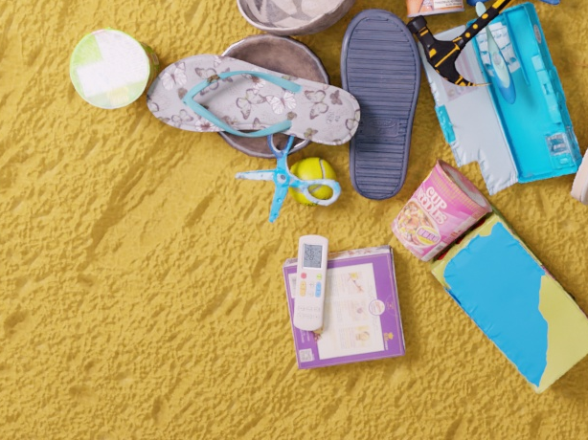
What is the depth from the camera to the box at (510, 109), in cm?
114.7
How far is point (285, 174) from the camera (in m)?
1.107
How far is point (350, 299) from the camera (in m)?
1.159
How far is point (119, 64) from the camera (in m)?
1.075
